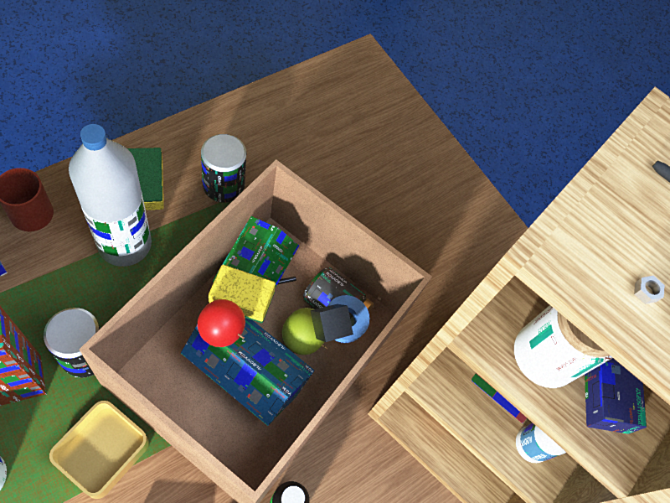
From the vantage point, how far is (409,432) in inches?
41.53

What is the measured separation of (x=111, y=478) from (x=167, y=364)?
0.186 metres

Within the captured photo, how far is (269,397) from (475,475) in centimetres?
34.5

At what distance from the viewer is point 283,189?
1.091 meters

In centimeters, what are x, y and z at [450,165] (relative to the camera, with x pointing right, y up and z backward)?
(22.3, 16.5, -130.7)

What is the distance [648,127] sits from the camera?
63.0 cm

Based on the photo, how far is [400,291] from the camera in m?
1.082

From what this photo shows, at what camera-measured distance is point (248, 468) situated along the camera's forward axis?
1.010 metres

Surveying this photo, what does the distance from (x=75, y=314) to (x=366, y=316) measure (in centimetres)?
42.5

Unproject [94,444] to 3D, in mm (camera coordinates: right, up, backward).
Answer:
(-352, -282, -992)

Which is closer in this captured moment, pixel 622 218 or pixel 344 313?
pixel 622 218

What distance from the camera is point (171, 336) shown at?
107.9cm

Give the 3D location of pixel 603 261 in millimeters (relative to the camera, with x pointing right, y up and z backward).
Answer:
(221, -8, -559)

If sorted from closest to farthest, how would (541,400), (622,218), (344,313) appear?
(622,218) → (541,400) → (344,313)

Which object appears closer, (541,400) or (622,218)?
(622,218)

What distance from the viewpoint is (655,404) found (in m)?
0.719

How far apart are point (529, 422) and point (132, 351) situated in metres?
0.588

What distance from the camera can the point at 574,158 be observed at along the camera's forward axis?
2220 millimetres

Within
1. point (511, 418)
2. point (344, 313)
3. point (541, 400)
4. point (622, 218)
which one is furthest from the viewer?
point (344, 313)

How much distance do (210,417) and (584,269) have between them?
2.180ft

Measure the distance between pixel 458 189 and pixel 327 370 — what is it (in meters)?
0.439

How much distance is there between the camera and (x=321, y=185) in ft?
4.084
